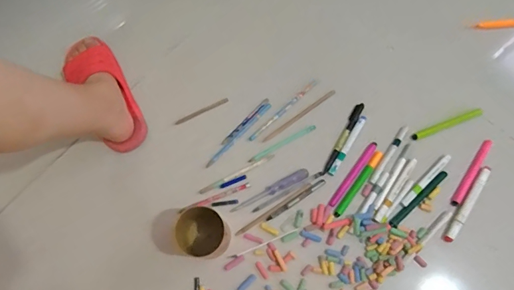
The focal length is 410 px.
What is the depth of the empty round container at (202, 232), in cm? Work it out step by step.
Opposite edges: (174, 232), (230, 232)
Real size parallel to the image plane ≈ 8.9 cm
Size in the image = 230 - 174 = 56 px
Depth = focal length · real size / size in the image = 410 · 8.9 / 56 = 65.2 cm
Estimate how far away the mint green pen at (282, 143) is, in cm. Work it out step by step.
Opposite edges: (248, 162), (315, 125)
Real size parallel to the image plane ≈ 13.8 cm
Size in the image = √((315 - 248)² + (162 - 125)²) = 77 px
Depth = focal length · real size / size in the image = 410 · 13.8 / 77 = 73.5 cm
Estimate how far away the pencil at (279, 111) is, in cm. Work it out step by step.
Opposite edges: (249, 140), (316, 80)
Real size parallel to the image plane ≈ 16.8 cm
Size in the image = √((316 - 249)² + (140 - 80)²) = 90 px
Depth = focal length · real size / size in the image = 410 · 16.8 / 90 = 76.5 cm
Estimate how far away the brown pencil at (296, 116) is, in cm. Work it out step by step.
Opposite edges: (262, 142), (335, 90)
Real size parallel to the image plane ≈ 16.5 cm
Size in the image = √((335 - 262)² + (142 - 90)²) = 90 px
Depth = focal length · real size / size in the image = 410 · 16.5 / 90 = 75.2 cm
